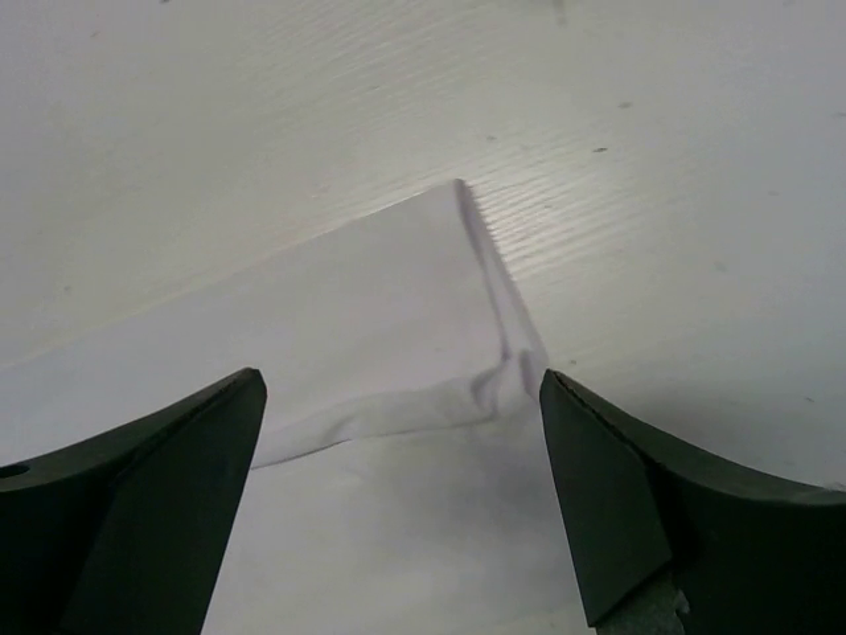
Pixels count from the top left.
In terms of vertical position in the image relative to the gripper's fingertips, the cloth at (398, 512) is further down.
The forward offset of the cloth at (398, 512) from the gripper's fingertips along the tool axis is 1 centimeter.
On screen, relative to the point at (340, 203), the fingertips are lower.
